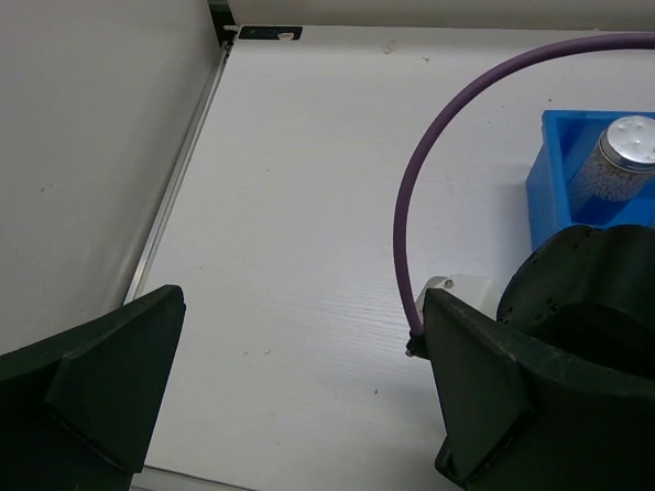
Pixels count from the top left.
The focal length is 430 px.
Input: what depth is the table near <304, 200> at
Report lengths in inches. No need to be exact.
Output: 23
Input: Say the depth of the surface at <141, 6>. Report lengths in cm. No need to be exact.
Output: 56
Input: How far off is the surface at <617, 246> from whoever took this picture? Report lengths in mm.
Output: 155
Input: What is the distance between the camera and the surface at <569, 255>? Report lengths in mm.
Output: 170
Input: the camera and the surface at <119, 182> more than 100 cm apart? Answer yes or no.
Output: no
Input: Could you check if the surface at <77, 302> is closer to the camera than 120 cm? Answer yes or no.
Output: yes
